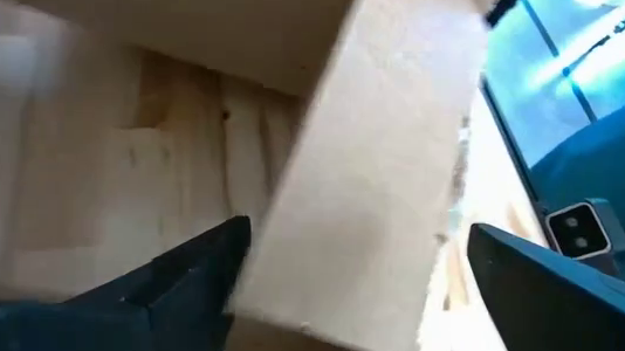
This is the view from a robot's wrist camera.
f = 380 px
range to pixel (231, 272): 94 millimeters
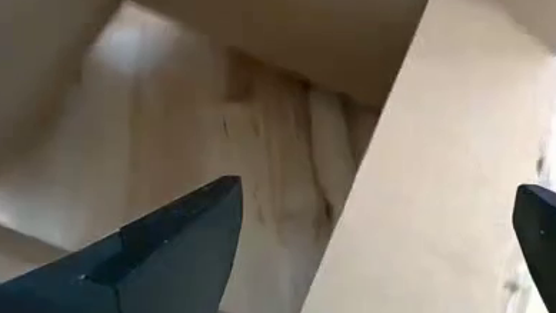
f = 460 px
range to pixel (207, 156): 338 millimeters
